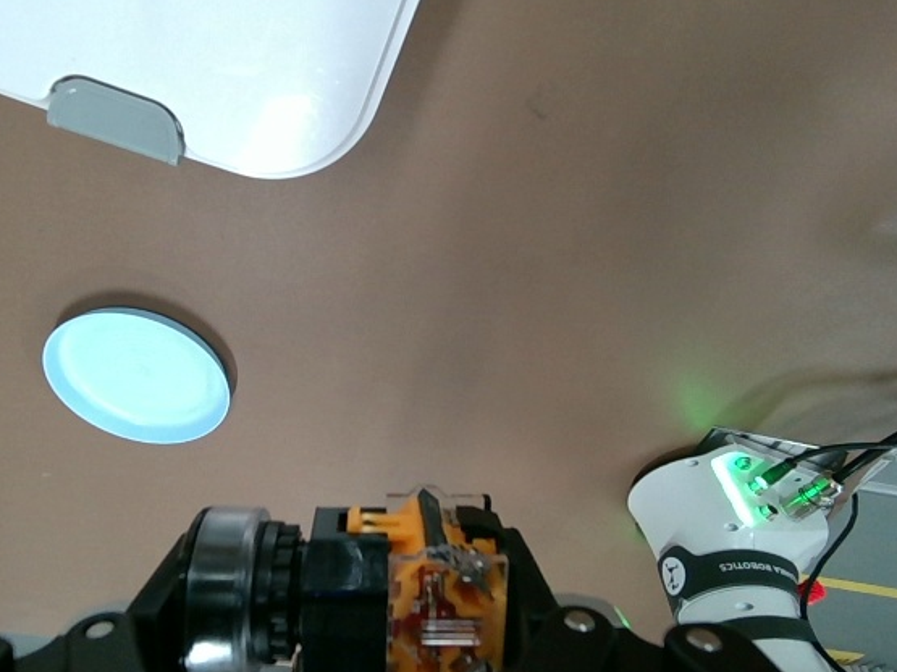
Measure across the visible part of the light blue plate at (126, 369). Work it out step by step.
True size ~ 18.5 cm
Opposite edges: (49, 339), (226, 410)
Size in the image = sqrt((226 - 49)**2 + (410 - 339)**2) = 191 px
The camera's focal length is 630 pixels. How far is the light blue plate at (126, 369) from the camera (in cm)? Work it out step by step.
Distance = focal length * true size / size in the image = 630 * 18.5 / 191 = 61.0 cm
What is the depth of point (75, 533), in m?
0.855
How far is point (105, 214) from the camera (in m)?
0.524
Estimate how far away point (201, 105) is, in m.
0.306
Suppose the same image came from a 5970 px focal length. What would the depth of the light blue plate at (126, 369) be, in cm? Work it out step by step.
Distance = focal length * true size / size in the image = 5970 * 18.5 / 191 = 578.2 cm
